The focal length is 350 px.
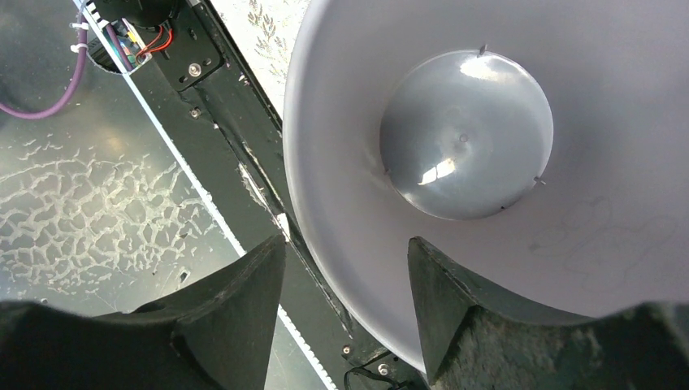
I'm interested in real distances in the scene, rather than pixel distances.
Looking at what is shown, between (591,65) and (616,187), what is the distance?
0.096 meters

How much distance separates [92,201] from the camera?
0.451 m

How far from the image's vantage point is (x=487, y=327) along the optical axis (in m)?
0.067

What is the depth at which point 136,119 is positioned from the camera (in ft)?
1.408

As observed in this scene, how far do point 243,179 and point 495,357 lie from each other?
1.322 ft

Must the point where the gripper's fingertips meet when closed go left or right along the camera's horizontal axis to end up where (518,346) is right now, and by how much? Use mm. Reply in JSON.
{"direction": "right", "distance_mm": 27}

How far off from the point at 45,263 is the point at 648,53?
68.6 centimetres

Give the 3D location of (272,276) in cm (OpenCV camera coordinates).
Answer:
(-2.7, 2.8, 12.5)

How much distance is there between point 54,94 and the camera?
431 millimetres

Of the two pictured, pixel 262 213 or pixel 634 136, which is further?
pixel 262 213

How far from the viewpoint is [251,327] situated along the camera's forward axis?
0.099 meters

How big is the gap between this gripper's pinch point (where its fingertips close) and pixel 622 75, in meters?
0.255

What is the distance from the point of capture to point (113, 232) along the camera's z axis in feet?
1.496

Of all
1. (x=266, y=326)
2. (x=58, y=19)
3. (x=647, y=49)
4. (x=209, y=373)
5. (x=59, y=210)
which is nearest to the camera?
(x=209, y=373)

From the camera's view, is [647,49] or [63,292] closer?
[647,49]

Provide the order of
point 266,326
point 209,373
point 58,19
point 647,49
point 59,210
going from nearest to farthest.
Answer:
point 209,373, point 266,326, point 647,49, point 58,19, point 59,210

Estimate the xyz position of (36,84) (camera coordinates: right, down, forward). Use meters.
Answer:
(-0.387, -0.142, 0.431)

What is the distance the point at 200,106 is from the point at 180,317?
0.408m

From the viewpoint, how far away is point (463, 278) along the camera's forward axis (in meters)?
0.099

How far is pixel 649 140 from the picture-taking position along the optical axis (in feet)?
0.817

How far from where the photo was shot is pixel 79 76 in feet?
1.388

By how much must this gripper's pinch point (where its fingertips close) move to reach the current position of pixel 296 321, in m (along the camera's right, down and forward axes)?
(-0.067, 0.141, 0.308)

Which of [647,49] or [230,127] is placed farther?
[230,127]

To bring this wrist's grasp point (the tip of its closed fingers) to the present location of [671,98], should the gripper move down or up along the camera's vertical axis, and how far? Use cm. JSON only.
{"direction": "up", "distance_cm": 8.7}

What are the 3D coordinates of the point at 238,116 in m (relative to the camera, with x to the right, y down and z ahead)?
(-0.132, -0.099, 0.422)

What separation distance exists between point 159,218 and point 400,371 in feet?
1.209

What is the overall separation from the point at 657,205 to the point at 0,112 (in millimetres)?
690
